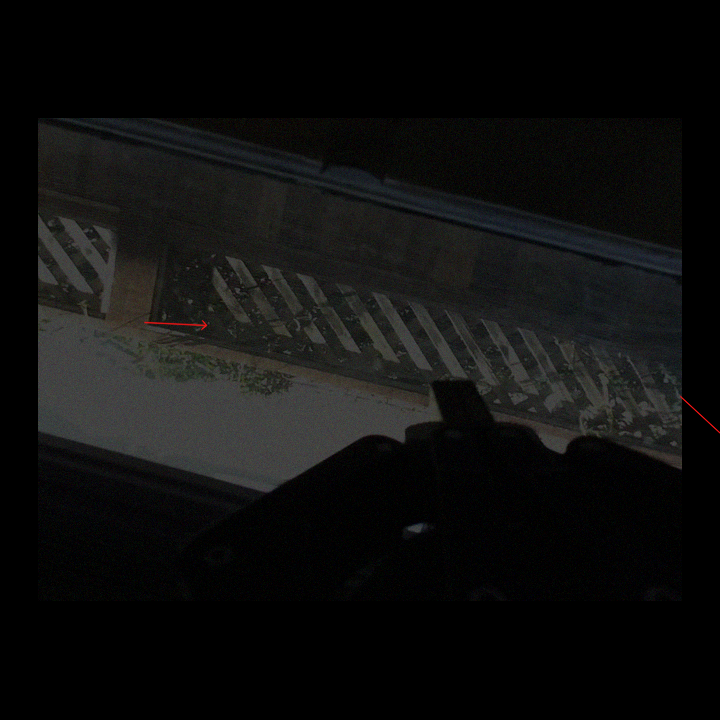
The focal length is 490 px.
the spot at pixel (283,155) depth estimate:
16.5 cm
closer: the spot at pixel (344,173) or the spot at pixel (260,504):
The spot at pixel (260,504)
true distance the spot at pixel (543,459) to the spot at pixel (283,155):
12.5 cm
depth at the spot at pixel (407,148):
16.0 cm
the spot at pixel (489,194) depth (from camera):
16.3 cm
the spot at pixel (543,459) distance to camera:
11.5 cm
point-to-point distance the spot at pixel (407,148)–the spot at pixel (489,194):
3.1 cm
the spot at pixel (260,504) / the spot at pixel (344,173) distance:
11.3 cm
